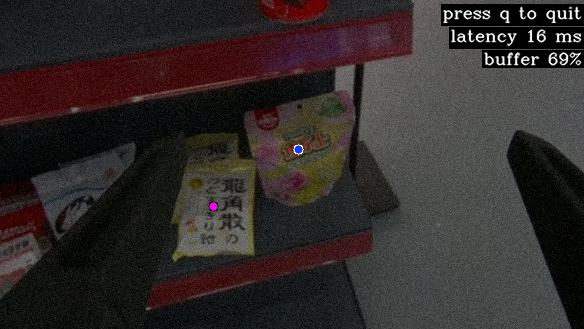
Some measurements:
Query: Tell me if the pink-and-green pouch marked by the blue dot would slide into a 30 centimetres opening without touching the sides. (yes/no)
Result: yes
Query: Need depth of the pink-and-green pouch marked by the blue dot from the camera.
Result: about 67.4 centimetres
